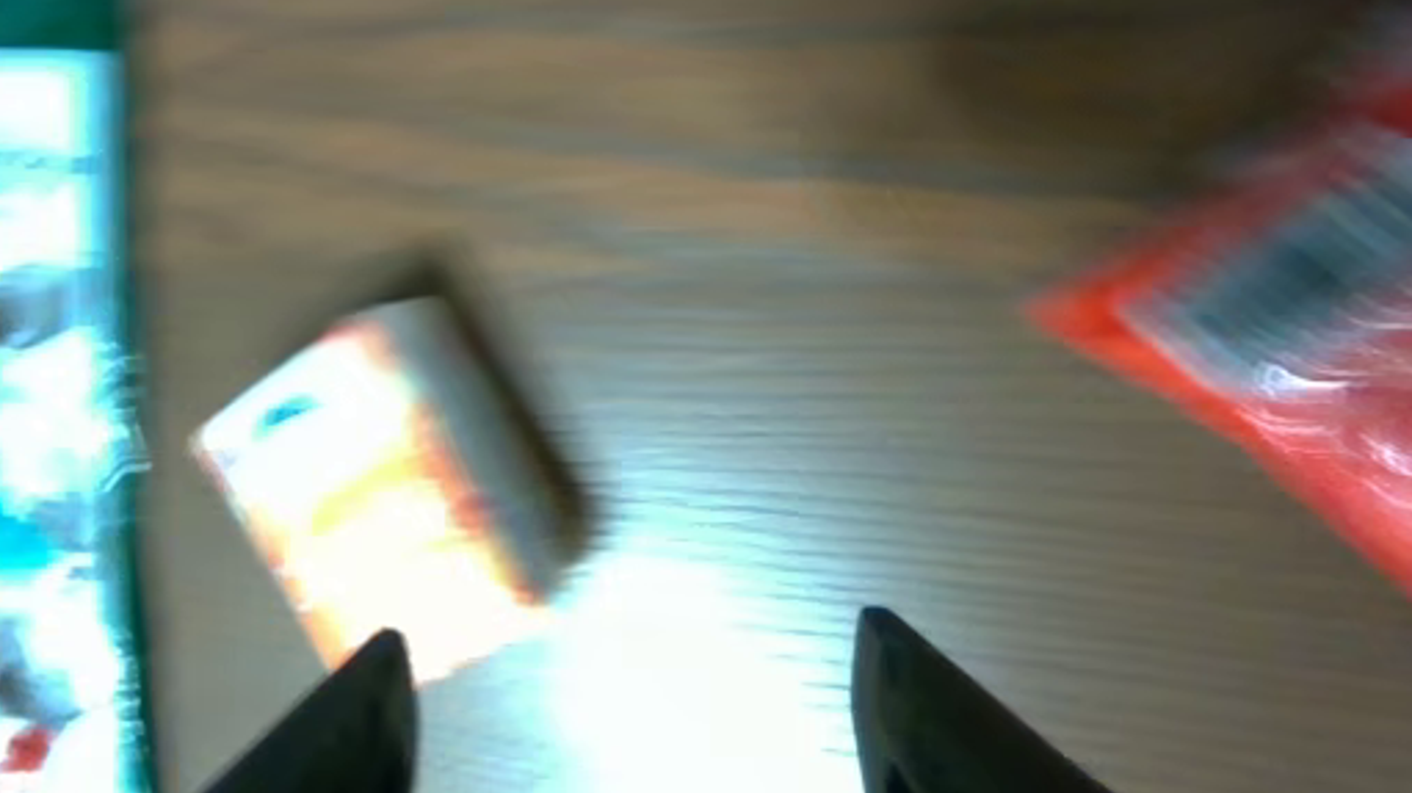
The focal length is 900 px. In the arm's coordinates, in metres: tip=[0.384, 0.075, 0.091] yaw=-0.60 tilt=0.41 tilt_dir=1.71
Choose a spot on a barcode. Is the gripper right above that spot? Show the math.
Barcode: at (1399, 222)
Going straight down, the gripper lands at: (747, 475)
Error right in the picture ≈ 0.096 m
Error up in the picture ≈ 0.051 m
Picture right, in the arm's axes = (cos(yaw), sin(yaw)) = (cos(-0.60), sin(-0.60)) = (0.825, -0.565)
Picture up, in the arm's axes = (-sin(yaw), cos(yaw)) = (0.565, 0.825)
Move = error right * picture right + error up * picture up = 0.096 * (0.825, -0.565) + 0.051 * (0.565, 0.825) = (0.108, -0.012) m
New position = tip + move = (0.384, 0.075) + (0.108, -0.012) = (0.492, 0.063) m
Distance to move = sqrt(0.108^2 + (-0.012)^2) = 0.109 m
Lined up (within 0.02 m)? 0.109 >= 0.02, so no
